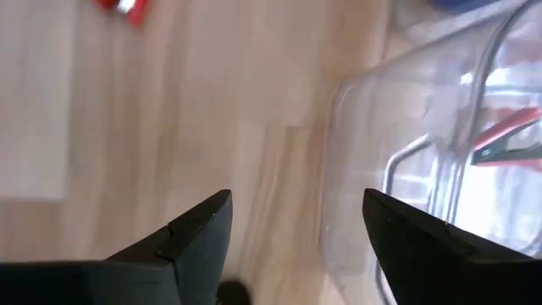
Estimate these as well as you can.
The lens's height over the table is 7 inches.
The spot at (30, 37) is 0 inches above the table.
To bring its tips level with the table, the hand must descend 3 inches.
